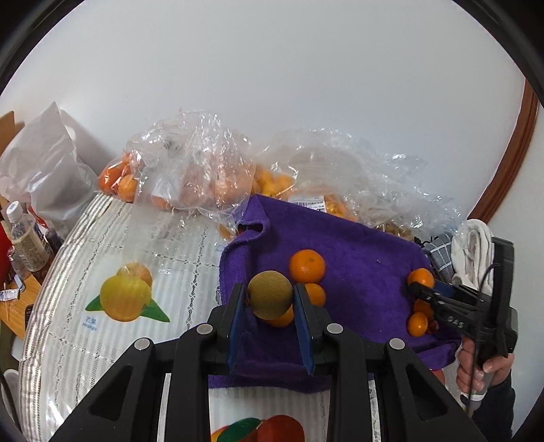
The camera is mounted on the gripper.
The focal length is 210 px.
**Question:** Give the depth of the point at 330,340 relative to the camera.
**Answer:** 71 millimeters

**Question:** Give the depth of the point at 194,305 relative to the camera.
**Answer:** 180 millimeters

**Question:** Give the depth of the point at 120,344 relative to the camera.
**Answer:** 128 millimeters

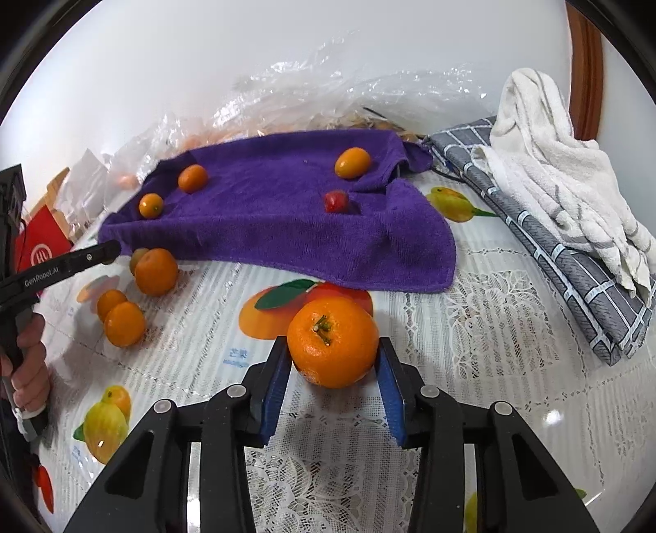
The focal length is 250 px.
**Question:** Give the depth of the point at 303,260 relative to the camera.
**Answer:** 167 millimeters

**Question:** Give the depth of the point at 356,115 relative to the camera.
**Answer:** 302 millimeters

**Question:** Give the depth of the point at 285,219 relative to the camera.
**Answer:** 157 millimeters

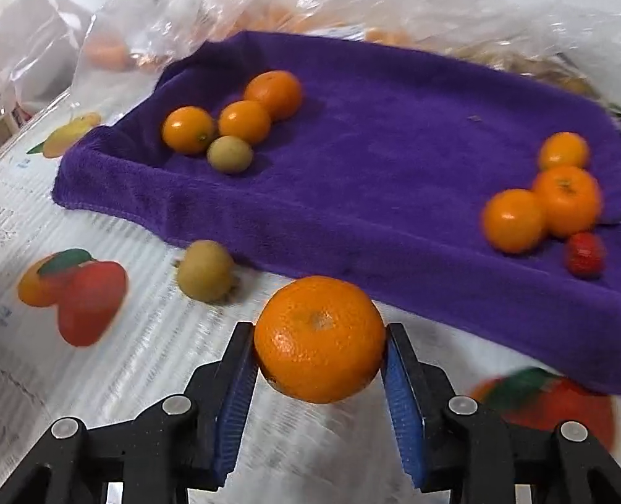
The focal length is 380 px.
**Question:** Give the depth of the point at 165,364 relative to the camera.
**Answer:** 155 millimeters

**Question:** Give the depth of the point at 125,118 relative to the camera.
**Answer:** 221 millimeters

**Question:** Give the depth of the point at 335,86 relative to the camera.
**Answer:** 293 millimeters

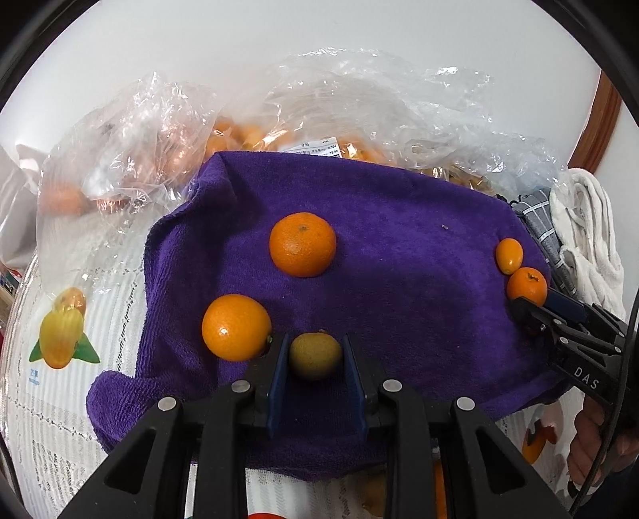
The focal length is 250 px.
**Question:** Give the depth of the point at 183,255 relative to the camera.
**Answer:** 119 millimeters

**Question:** Give the depth of the point at 418,206 relative to the camera.
**Answer:** 219 millimeters

**Question:** Give the depth of the point at 233,215 relative to the camera.
**Answer:** 168 millimeters

